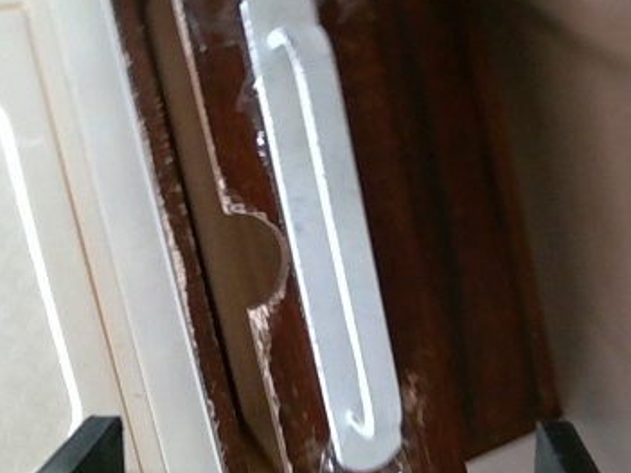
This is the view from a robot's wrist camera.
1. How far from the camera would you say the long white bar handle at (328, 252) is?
28.8 cm
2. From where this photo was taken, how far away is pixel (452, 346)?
41.4 cm
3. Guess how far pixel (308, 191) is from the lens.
28.2 cm
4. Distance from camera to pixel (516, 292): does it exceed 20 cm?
Yes
